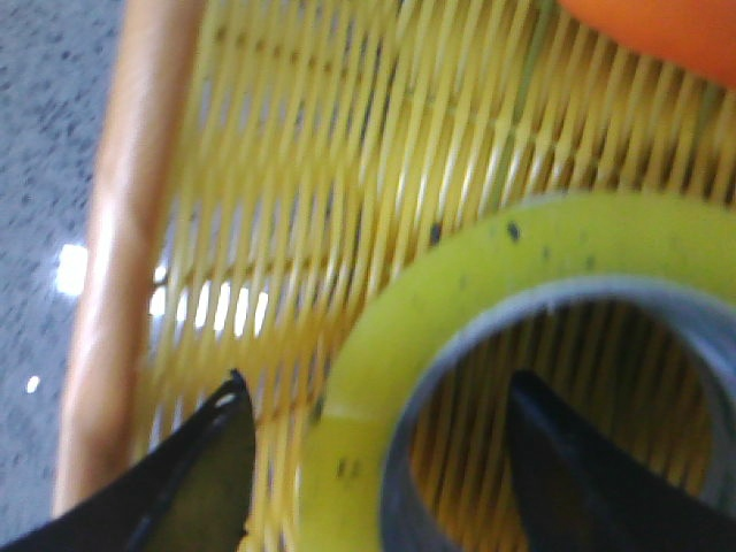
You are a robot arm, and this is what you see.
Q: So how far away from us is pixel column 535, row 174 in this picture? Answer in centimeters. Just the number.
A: 15
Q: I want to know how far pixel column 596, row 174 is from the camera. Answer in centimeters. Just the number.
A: 15
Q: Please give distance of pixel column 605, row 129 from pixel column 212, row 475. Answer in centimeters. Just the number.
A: 13
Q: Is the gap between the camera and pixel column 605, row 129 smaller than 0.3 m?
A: yes
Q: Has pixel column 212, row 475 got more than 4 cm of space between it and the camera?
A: yes
